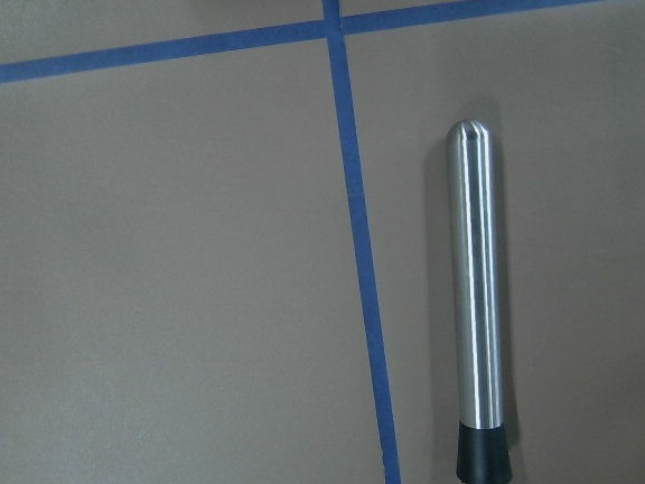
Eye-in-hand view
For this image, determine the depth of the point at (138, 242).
12 inches.
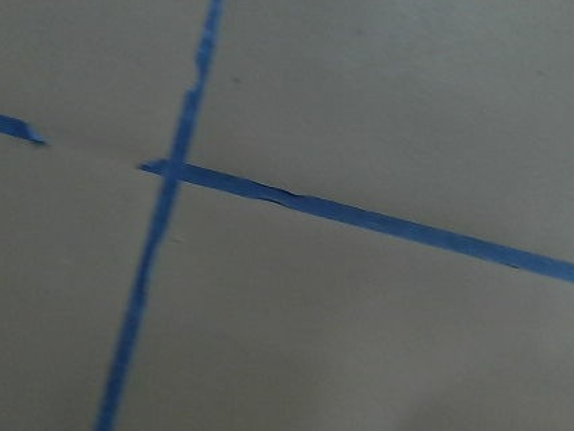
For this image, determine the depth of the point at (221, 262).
14 inches.
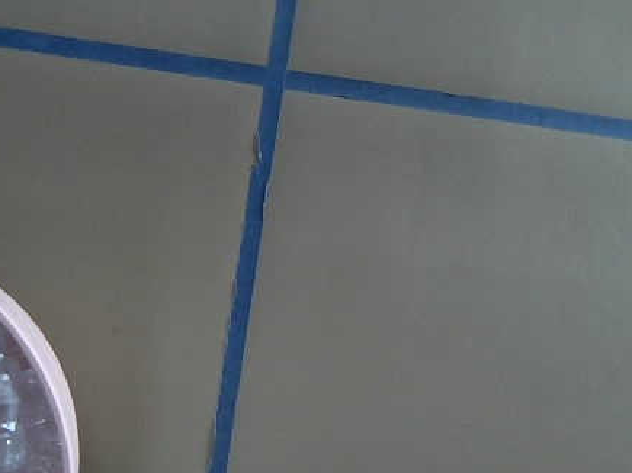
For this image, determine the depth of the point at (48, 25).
13 inches.
